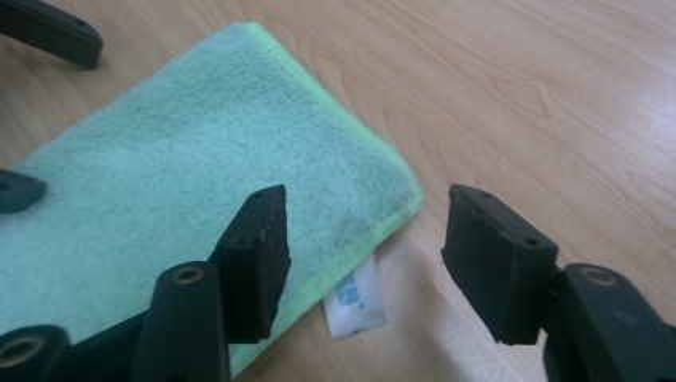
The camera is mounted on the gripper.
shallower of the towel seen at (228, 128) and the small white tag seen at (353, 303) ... The small white tag.
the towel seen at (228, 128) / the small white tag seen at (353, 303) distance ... 88 mm.
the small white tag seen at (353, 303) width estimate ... 20 mm.
